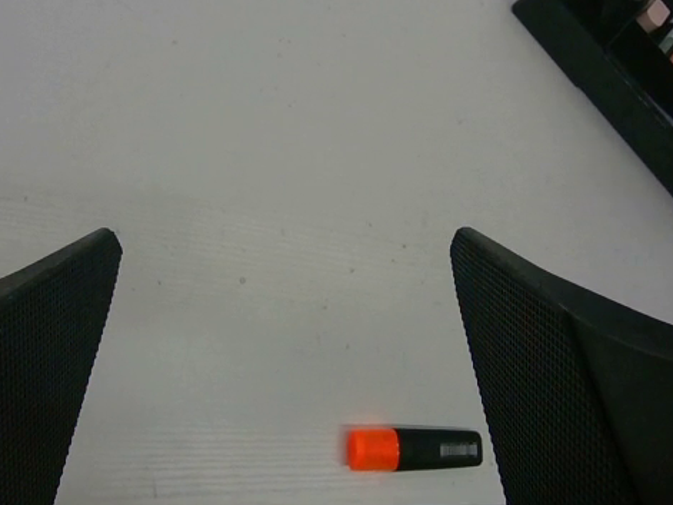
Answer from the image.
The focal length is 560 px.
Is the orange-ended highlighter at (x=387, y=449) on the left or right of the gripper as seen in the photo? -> right
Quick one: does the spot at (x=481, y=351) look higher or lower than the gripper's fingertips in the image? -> lower
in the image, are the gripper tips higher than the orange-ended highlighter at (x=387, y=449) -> yes
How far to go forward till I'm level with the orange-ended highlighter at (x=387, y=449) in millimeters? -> ~32 mm
